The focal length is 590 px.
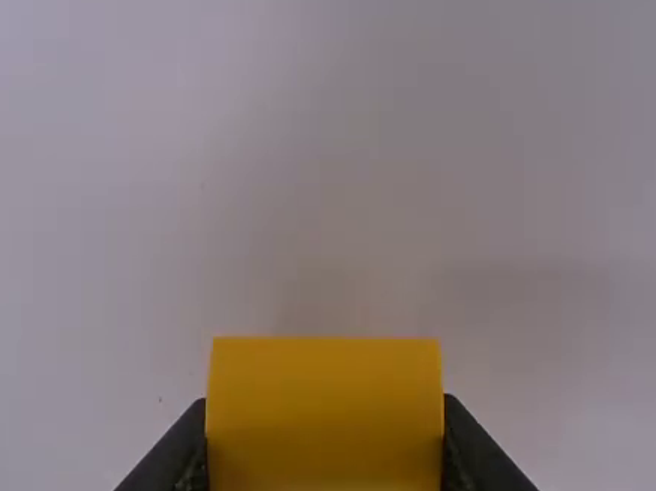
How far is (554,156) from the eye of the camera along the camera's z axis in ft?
0.35

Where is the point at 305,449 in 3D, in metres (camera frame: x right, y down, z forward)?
(-0.003, 0.028, 0.081)

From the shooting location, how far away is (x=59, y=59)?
0.10m

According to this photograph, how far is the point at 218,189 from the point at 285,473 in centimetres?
5.3

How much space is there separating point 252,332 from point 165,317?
18 millimetres

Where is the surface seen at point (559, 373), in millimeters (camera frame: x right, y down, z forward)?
(48, 26, 124)

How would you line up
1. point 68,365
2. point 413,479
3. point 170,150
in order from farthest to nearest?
point 68,365, point 170,150, point 413,479

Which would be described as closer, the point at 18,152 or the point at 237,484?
the point at 237,484

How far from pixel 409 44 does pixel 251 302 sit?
5.9 cm

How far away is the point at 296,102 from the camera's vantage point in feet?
0.34

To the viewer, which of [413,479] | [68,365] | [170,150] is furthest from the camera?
[68,365]

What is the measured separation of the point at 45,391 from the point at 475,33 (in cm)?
11.6

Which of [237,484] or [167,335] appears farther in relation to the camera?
[167,335]

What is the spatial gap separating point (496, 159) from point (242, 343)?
5.6cm

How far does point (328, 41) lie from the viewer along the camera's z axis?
0.10 m

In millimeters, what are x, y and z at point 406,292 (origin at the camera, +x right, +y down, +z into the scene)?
(15, 9, 118)

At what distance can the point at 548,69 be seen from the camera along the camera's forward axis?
9.9 centimetres

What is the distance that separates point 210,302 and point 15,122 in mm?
50

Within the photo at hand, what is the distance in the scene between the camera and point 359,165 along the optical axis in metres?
0.11

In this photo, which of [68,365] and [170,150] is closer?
[170,150]

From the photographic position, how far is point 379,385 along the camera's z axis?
0.273ft

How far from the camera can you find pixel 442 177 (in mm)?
108

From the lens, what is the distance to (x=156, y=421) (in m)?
0.13
